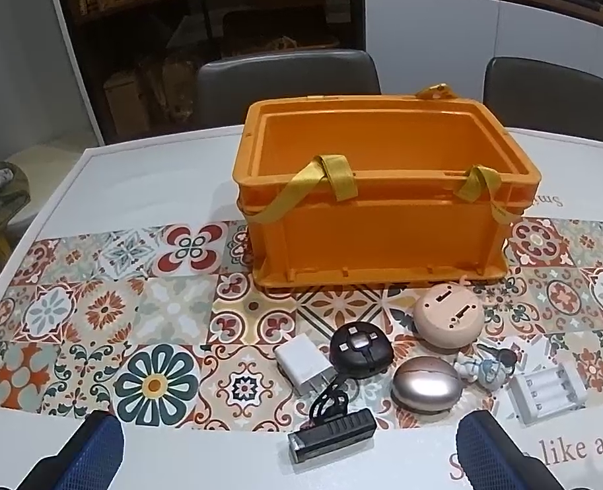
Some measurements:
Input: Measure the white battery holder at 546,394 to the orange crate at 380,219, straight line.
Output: 23.5 centimeters
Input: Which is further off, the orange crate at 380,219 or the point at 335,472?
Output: The orange crate at 380,219
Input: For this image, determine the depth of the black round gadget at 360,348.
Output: 35.3 centimeters
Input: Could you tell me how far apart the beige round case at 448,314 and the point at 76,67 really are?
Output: 123.0 centimeters
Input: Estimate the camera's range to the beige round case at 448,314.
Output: 36.5 centimeters
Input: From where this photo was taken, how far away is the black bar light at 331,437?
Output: 29.2 centimeters
